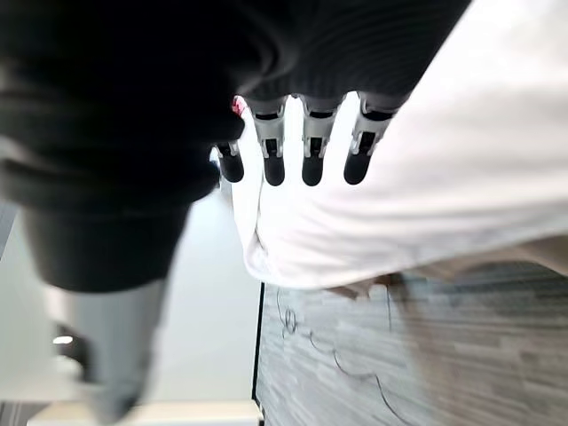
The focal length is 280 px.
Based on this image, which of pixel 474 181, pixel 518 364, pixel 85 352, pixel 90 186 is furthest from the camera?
pixel 518 364

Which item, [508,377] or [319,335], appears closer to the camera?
[508,377]

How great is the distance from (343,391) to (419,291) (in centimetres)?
61.7

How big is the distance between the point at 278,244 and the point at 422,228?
1.126 feet

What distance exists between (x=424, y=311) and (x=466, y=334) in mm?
144

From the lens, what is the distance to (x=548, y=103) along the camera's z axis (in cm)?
12.7

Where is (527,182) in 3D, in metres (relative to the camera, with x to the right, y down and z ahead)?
(0.131, -0.023, 0.143)

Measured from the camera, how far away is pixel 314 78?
0.259 feet

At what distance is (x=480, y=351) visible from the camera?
664mm

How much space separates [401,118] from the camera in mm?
209

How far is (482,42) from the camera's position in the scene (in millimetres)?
154

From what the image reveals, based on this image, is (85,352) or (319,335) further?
(319,335)

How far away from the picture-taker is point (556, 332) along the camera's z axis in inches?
20.47

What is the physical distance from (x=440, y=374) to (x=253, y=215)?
26.10 inches

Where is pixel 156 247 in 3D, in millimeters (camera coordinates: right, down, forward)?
(-28, 5, 71)

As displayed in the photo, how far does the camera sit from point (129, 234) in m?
0.07

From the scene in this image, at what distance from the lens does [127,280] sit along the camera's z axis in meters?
0.07

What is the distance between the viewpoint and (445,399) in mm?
738

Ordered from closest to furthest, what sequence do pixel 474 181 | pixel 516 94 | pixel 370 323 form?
pixel 516 94 → pixel 474 181 → pixel 370 323

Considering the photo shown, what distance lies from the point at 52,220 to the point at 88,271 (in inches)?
0.54

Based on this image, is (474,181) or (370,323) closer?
(474,181)

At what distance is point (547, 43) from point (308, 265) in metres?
0.37

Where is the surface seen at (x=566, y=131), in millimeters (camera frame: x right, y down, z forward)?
(134, -43, 125)
